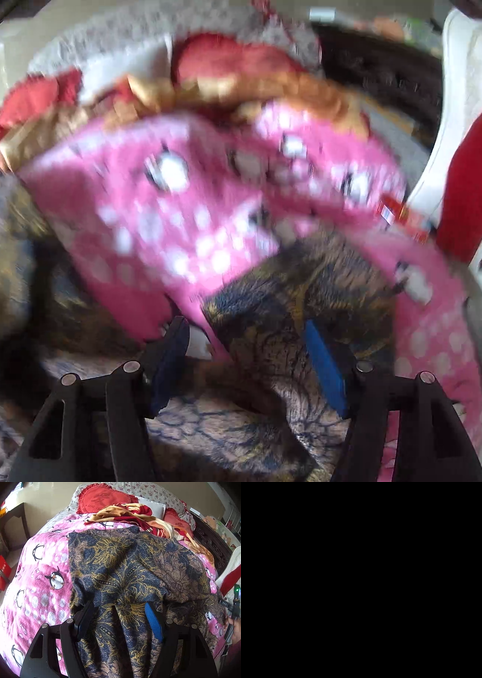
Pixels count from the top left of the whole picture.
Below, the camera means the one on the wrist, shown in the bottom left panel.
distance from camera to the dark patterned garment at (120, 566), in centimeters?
Close to 17.6 centimeters.
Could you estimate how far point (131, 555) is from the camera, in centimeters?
It's about 18.5 centimeters away.
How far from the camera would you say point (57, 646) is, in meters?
Close to 0.102 meters.
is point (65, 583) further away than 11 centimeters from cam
yes
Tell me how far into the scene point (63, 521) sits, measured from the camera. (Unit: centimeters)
31.4 centimeters, roughly.
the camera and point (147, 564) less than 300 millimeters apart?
yes
